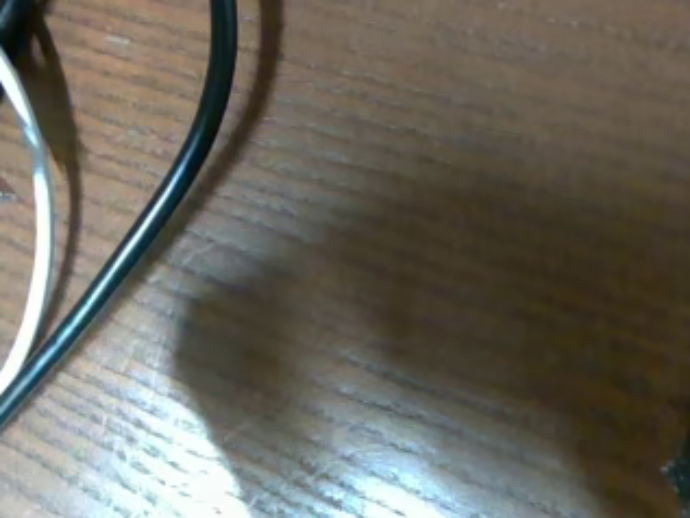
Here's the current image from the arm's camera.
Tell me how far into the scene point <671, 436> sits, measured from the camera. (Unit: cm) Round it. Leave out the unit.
11
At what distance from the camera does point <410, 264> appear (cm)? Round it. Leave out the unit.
12
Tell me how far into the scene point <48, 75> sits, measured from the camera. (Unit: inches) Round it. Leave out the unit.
5
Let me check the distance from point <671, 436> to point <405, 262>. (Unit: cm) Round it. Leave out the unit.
5
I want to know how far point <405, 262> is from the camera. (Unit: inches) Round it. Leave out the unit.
5
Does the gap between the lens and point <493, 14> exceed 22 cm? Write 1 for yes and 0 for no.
0
